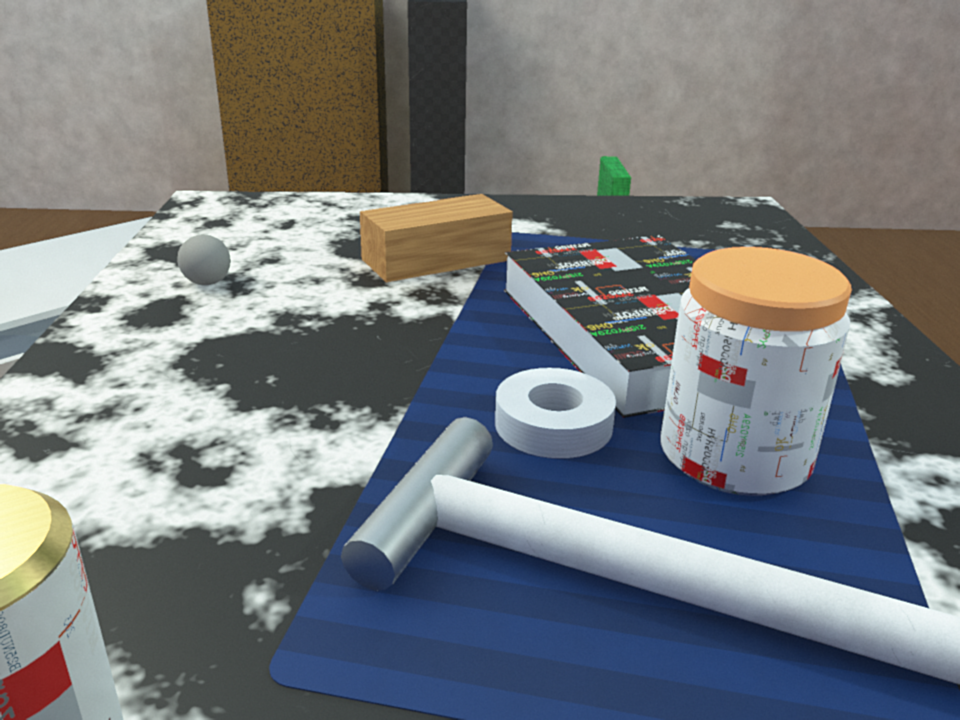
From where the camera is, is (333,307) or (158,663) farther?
(333,307)

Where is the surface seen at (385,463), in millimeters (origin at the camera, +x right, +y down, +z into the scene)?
(-51, 56, 460)

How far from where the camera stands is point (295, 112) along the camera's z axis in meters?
2.613

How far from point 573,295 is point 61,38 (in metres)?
2.946

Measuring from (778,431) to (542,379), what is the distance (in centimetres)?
14.4

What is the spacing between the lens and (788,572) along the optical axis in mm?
354

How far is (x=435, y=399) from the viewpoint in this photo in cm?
52.1

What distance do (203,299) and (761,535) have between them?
439 millimetres

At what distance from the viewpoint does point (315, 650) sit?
1.129ft

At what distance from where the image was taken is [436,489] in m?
0.401

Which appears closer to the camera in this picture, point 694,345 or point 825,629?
point 825,629

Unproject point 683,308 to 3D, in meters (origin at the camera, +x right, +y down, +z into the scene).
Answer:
(0.103, -0.026, 0.429)

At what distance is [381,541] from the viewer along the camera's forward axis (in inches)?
14.39

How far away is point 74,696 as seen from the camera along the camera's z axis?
213mm

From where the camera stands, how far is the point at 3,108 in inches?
118.41

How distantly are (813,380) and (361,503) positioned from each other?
0.230 meters

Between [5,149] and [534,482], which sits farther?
[5,149]
